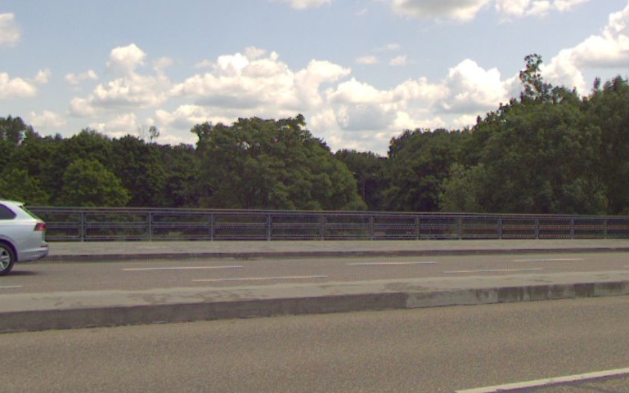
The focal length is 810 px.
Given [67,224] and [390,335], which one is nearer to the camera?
[390,335]

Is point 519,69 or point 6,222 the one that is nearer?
point 6,222

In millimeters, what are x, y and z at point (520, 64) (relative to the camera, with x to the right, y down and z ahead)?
(15682, -9746, 62877)

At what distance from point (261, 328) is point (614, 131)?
138 feet

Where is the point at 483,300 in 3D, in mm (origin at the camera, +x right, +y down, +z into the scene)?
(2144, 1279, 10440)

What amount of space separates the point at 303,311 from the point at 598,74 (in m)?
37.6

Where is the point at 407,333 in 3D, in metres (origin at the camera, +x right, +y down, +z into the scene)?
(0.89, 1.28, 7.90)

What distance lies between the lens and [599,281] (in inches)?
493

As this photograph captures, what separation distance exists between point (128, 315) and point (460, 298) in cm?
430

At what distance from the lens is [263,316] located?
855 centimetres

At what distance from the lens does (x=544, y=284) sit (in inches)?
469

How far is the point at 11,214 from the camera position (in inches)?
594

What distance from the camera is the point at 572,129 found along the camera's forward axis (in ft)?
131

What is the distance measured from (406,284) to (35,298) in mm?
4793

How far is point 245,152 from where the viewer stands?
240ft

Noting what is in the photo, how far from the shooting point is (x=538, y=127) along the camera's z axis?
132ft

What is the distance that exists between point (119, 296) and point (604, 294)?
6.79 m

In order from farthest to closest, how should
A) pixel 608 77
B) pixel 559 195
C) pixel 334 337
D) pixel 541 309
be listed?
pixel 608 77, pixel 559 195, pixel 541 309, pixel 334 337

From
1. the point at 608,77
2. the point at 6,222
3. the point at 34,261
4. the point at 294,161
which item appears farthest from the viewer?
the point at 294,161

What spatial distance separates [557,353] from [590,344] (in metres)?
0.69

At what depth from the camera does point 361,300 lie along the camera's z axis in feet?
32.6

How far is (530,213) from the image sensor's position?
131ft

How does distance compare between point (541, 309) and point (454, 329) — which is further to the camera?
point (541, 309)
